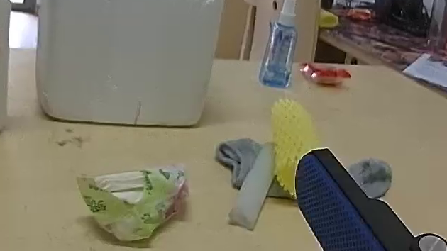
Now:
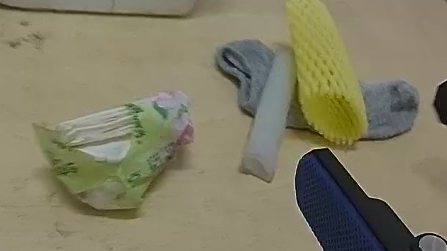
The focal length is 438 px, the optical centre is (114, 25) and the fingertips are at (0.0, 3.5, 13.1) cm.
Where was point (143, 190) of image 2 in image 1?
[153, 228]
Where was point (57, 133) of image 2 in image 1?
[93, 181]
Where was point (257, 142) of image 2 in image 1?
[242, 204]
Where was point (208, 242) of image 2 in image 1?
out of view
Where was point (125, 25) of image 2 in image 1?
[146, 133]
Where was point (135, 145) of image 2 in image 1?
[146, 195]
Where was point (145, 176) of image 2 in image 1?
[154, 216]
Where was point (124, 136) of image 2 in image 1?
[138, 188]
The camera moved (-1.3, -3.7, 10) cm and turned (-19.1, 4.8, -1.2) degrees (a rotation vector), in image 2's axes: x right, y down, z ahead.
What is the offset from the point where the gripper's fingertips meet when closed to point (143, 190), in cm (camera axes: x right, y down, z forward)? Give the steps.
Match in image 1: (153, 228)
Lens distortion: too large to triangulate
Depth ≈ 19.2 cm
Right of the camera ≈ 1.4 cm
Down from the camera ≈ 7.6 cm
Offset = (right, down, depth) − fingertips = (1.4, 7.6, 19.2) − (0.0, 3.5, 13.1) = (1.4, 4.1, 6.1) cm
Between the fingers? no
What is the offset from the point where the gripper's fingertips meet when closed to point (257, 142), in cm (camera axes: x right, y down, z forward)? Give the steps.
Match in image 1: (242, 204)
Lens distortion: too large to triangulate
Depth ≈ 22.4 cm
Right of the camera ≈ 7.8 cm
Down from the camera ≈ 6.4 cm
Offset = (right, down, depth) − fingertips = (7.8, 6.4, 22.4) − (0.0, 3.5, 13.1) = (7.8, 2.9, 9.3) cm
Between the fingers? no
